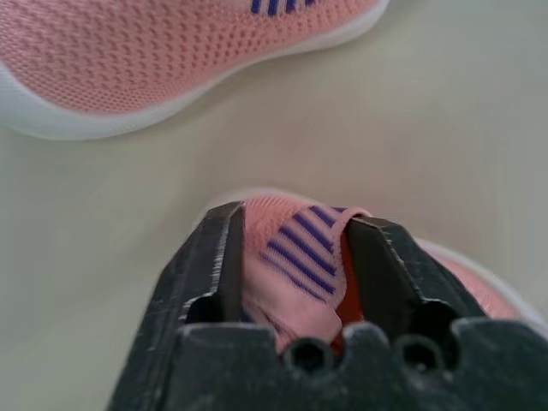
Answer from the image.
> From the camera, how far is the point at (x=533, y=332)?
6 cm, roughly.
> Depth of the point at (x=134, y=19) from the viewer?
Looks like 10 cm.
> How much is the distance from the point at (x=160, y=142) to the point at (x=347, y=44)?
Roughly 9 cm.
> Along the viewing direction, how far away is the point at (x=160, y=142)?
About 14 cm.
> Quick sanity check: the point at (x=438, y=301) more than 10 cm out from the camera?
no
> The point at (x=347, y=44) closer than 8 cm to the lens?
no
